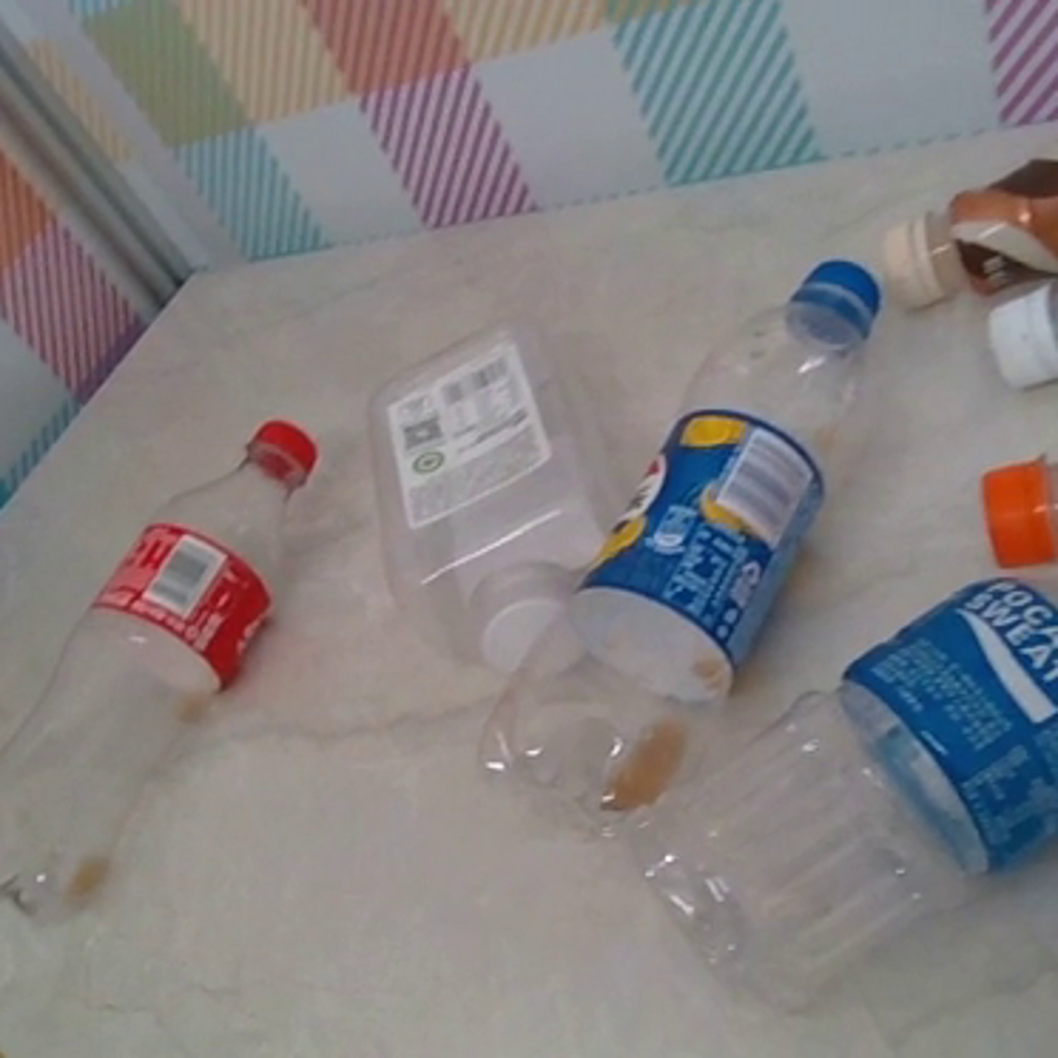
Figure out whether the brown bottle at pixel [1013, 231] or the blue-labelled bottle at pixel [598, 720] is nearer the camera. Pretty sure it's the blue-labelled bottle.
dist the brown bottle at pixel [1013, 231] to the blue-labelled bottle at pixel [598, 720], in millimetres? The distance is about 245mm.
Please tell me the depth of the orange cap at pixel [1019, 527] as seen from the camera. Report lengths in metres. 0.318m.
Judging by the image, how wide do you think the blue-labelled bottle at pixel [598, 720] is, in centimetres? I'd put it at 5.4cm.
